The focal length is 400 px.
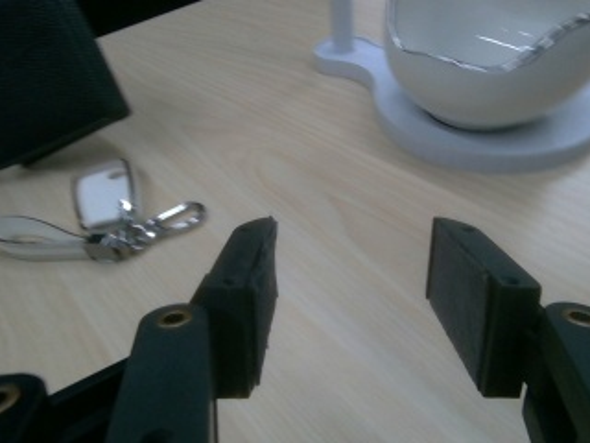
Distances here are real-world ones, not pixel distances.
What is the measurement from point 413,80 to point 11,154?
0.287m

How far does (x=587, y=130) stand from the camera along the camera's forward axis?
241mm

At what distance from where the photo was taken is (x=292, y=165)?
28.2 centimetres

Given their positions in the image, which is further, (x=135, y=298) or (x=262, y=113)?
(x=262, y=113)

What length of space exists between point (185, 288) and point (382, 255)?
10.8 centimetres

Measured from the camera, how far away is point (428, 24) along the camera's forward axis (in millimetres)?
263

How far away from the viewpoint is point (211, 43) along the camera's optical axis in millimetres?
463

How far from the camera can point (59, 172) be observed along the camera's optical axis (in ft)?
1.046

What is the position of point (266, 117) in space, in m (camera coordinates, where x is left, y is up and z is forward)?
(0.023, 0.086, 0.333)

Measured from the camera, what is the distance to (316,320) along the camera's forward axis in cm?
19.5

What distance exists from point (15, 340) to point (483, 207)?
265mm

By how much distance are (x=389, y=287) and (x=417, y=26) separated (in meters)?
0.174

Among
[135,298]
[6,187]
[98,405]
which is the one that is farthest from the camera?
[6,187]

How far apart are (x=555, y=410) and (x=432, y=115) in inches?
9.46

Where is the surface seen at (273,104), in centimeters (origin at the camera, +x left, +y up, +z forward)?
(1.8, 10.1, 34.6)

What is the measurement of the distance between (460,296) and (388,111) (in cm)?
22.9

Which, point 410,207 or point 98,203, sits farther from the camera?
point 98,203

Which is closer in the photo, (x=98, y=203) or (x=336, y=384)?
(x=336, y=384)

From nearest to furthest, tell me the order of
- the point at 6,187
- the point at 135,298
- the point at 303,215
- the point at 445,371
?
1. the point at 445,371
2. the point at 135,298
3. the point at 303,215
4. the point at 6,187

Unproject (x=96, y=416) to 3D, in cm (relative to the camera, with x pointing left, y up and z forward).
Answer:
(3.1, -3.1, 6.5)

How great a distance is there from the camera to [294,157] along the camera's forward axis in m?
0.289

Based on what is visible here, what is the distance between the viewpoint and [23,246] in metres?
0.255

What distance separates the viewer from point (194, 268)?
9.06 inches
